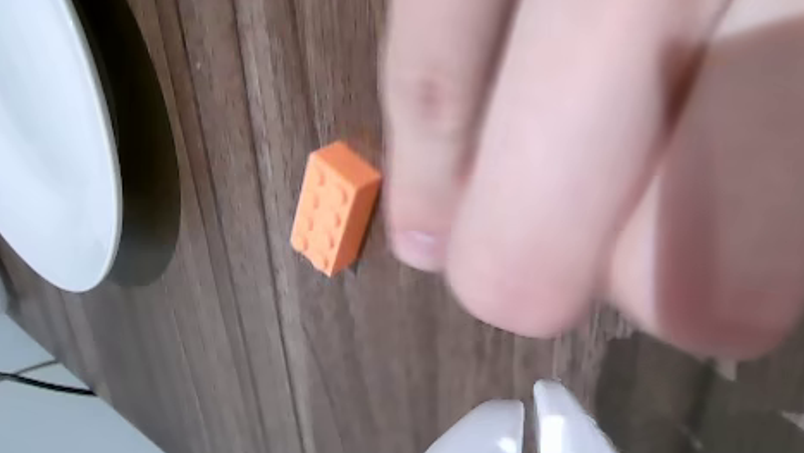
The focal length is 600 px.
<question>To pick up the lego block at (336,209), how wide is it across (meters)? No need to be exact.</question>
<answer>Approx. 0.02 m.</answer>
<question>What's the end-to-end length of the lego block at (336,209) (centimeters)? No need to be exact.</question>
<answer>Approx. 4 cm.</answer>
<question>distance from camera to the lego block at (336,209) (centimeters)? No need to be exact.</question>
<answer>Approx. 16 cm.</answer>
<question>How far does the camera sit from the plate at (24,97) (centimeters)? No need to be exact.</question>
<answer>Approx. 27 cm.</answer>
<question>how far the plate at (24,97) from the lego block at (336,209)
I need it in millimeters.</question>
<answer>Approx. 203 mm.</answer>
